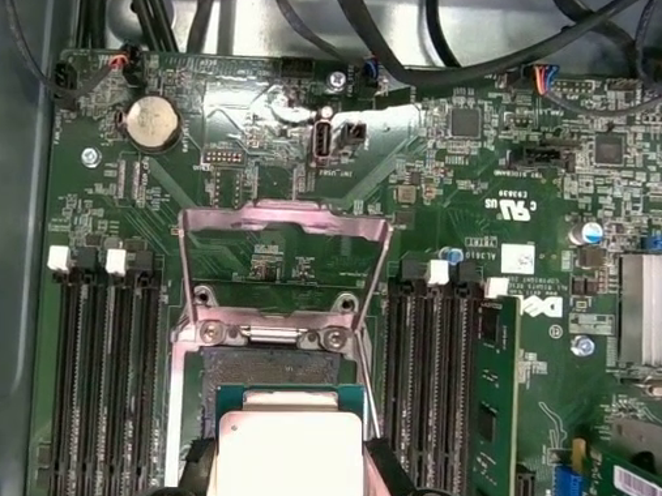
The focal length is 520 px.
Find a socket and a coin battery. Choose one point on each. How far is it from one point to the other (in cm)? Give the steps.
Socket: pixel (264, 368), depth ≈ 19.5 cm
Coin battery: pixel (152, 122), depth ≈ 19.7 cm
Offset across the image ≈ 10.3 cm
Depth offset = 19.7 − 19.5 = 0.2 cm
Total distance = √(offset across the image² + depth offset²) = √(10.3² + 0.2²) = 10.3 cm
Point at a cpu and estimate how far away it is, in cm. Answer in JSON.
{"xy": [290, 479], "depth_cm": 15.0}
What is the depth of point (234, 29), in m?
0.219
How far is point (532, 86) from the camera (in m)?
0.206
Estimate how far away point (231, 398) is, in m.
0.155
